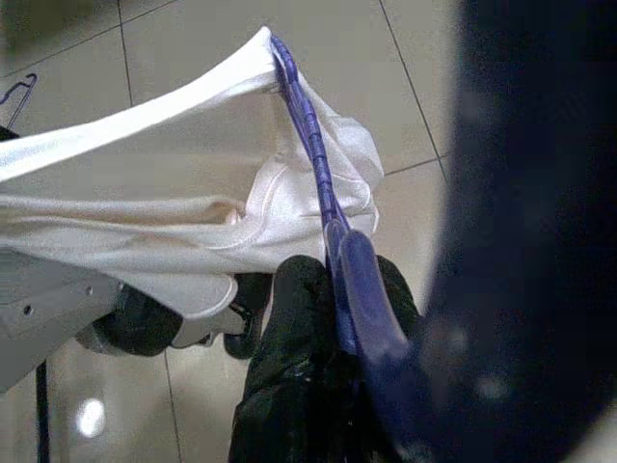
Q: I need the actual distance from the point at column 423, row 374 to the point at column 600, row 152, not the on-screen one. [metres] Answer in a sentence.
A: The 3D distance between the point at column 423, row 374 and the point at column 600, row 152 comes to 0.136 m.
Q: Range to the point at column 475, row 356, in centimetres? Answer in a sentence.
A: From where the picture was taken, the point at column 475, row 356 is about 8.6 cm away.
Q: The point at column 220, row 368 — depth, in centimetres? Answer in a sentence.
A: Relative to the camera, the point at column 220, row 368 sits at a depth of 70.6 cm.
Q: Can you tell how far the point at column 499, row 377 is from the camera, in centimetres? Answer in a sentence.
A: The z-distance from the camera to the point at column 499, row 377 is 7.7 cm.
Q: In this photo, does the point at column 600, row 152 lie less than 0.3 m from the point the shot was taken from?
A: Yes
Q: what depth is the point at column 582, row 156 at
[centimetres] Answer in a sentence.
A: The range from the camera to the point at column 582, row 156 is 15.1 cm.
